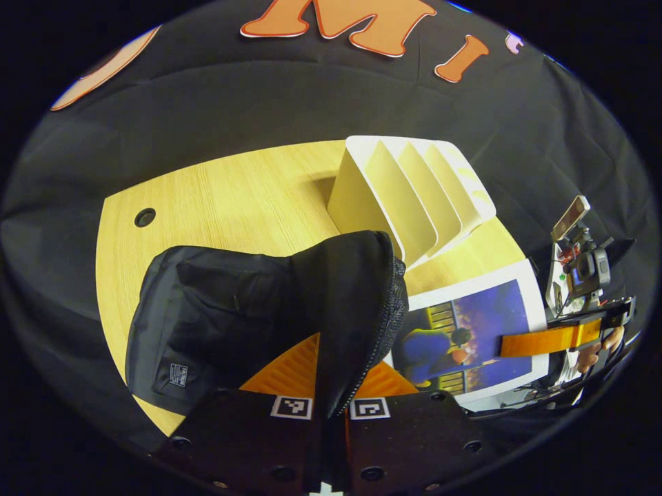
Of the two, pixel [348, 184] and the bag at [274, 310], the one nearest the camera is the bag at [274, 310].
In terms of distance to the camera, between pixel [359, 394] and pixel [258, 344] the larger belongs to pixel [258, 344].
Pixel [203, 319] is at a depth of 25.6 cm.
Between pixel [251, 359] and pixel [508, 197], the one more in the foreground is pixel [251, 359].
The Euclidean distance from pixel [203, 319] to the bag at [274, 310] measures 10.5 cm.
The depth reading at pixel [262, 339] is 26.2 cm.
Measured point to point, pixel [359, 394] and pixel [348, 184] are 35.6 cm apart.
